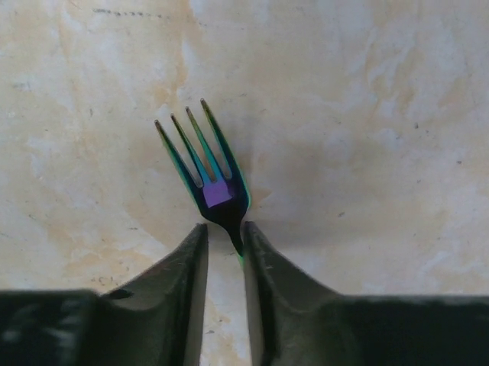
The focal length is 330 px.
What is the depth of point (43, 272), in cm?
15.8
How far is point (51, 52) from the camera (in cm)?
11.2
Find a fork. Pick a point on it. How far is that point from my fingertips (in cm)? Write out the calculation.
Where the fingertips would meet: pixel (225, 230), depth: about 14.9 cm
Fork: pixel (218, 192), depth: about 13.7 cm
Forward = object depth - fingertip depth = 13.7 - 14.9 = -1.2 cm
Right of the fingertips: about -0.2 cm
Down from the fingertips: about -1.7 cm
Straight-line distance = sqrt(forward^2 + right^2 + down^2) = sqrt((-1.2)^2 + (-0.2)^2 + (-1.7)^2) = 2.1 cm
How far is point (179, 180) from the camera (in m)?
0.138
